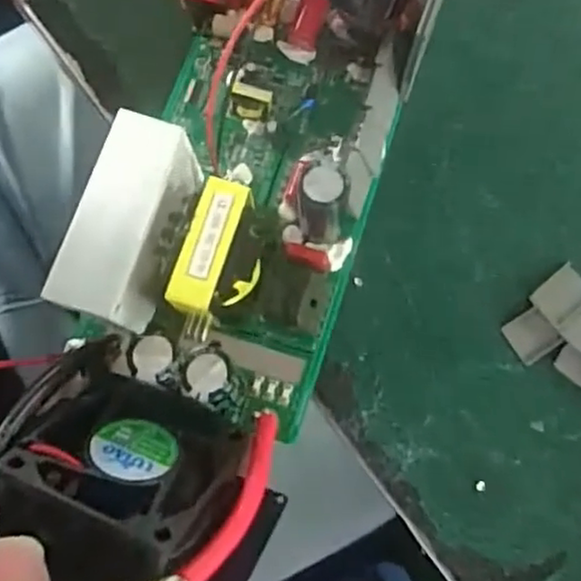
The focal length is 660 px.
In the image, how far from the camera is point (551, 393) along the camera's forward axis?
10.66 inches

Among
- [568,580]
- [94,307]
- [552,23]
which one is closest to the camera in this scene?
[94,307]

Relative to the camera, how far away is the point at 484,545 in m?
0.263

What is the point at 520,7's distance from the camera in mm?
289

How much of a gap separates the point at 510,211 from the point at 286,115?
10.5cm

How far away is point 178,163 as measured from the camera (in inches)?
9.14

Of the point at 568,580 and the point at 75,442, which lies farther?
the point at 568,580

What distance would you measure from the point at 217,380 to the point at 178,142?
0.272 ft

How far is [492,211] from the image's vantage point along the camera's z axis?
0.283 m

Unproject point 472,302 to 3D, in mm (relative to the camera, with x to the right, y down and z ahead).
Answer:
(77, 5, 279)

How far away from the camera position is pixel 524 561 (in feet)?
0.859

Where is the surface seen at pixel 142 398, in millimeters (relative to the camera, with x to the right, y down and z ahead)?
(-54, 39, 249)

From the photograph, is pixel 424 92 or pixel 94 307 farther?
pixel 424 92

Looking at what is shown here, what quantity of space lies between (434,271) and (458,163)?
1.94 inches

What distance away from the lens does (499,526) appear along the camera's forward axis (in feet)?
0.867

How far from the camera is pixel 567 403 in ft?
0.885

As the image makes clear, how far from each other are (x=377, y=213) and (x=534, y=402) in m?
0.102

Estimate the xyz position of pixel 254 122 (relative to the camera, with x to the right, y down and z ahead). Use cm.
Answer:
(-1.5, -7.1, 27.8)

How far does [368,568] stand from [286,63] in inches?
17.25

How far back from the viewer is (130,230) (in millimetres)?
226

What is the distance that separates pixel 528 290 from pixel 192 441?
149 mm

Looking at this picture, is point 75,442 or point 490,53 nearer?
point 75,442

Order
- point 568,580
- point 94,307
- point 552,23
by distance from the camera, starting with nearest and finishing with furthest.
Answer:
point 94,307
point 568,580
point 552,23
